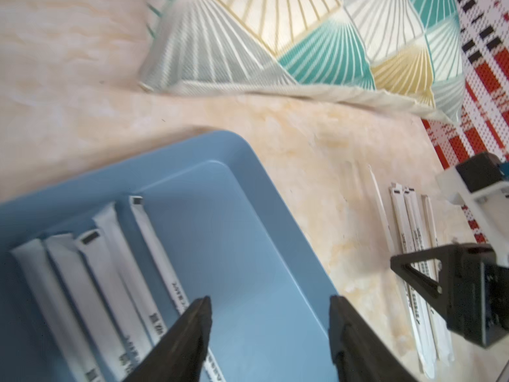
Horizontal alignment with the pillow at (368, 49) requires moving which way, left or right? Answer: right
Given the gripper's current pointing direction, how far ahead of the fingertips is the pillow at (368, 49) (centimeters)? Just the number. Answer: 18.3
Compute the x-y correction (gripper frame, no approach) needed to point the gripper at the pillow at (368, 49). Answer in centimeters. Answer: 9.6 right / 10.2 up
